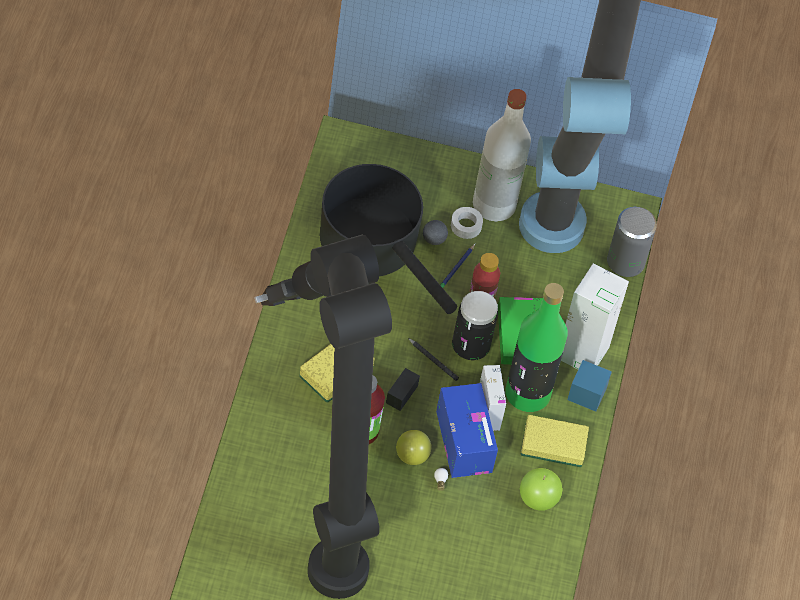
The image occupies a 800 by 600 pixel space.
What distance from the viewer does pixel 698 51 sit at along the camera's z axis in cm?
457.8

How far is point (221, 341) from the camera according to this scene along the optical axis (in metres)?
5.52

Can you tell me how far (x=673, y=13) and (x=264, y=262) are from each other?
4.566ft

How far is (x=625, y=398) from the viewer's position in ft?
18.17

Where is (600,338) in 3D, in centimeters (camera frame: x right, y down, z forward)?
(32.6, 6.3, 441.2)

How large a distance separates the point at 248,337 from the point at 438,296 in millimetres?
1172

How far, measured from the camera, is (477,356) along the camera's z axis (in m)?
4.49

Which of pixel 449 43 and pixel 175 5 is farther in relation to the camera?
pixel 175 5

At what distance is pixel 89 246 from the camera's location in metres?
5.62

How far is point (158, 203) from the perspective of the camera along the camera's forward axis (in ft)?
18.69

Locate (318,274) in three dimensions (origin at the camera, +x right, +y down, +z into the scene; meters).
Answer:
(-0.119, -0.037, 3.956)

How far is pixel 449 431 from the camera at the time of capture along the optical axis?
434.9 centimetres

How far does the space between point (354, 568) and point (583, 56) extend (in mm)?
1021

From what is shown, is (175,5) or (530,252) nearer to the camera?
(530,252)

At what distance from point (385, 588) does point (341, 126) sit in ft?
2.98

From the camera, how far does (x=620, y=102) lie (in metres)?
4.19

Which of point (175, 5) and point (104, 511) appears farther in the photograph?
point (175, 5)
